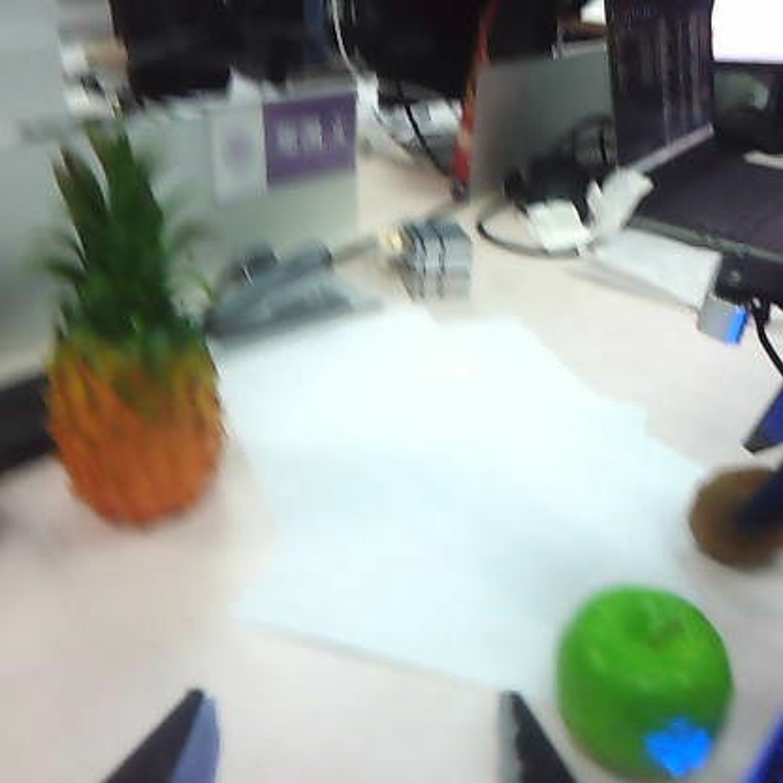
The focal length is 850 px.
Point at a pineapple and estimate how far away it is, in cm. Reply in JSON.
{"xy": [134, 407], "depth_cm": 48.0}
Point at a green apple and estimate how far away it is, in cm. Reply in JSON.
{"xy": [640, 667], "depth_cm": 36.7}
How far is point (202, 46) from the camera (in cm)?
211.3
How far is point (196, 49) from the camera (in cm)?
206.4
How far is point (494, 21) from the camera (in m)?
1.084
